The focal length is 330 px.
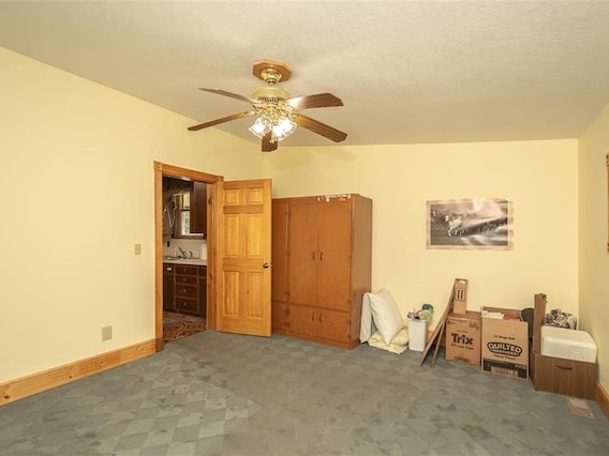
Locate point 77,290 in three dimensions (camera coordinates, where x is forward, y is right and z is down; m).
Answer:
(3.02, -2.01, 0.56)

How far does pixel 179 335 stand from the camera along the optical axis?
14.3 ft

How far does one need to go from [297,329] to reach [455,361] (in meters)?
1.86

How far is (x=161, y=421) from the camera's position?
2391mm

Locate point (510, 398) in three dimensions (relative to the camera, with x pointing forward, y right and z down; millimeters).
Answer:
(2694, 1705, 1410)

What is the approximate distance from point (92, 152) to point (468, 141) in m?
4.02

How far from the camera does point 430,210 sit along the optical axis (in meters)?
4.15

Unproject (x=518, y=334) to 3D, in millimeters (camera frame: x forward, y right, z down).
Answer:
(3133, 2057, 1024)

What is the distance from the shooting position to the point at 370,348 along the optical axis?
3.89 metres

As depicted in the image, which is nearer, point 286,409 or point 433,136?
point 286,409

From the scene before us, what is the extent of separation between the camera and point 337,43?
6.75 feet

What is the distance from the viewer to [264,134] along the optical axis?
99.0 inches

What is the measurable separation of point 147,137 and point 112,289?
1584 millimetres

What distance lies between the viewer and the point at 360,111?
125 inches

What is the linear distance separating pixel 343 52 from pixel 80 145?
2433 mm

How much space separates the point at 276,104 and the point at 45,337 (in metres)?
2.67

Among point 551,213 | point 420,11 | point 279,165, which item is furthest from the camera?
point 279,165

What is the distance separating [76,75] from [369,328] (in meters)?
3.92

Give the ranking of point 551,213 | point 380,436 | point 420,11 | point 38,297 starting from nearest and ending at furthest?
1. point 420,11
2. point 380,436
3. point 38,297
4. point 551,213

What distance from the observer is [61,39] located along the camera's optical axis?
2296 millimetres

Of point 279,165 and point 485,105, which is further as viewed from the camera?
point 279,165

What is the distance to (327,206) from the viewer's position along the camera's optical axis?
13.3 ft

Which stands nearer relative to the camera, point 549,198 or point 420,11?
point 420,11
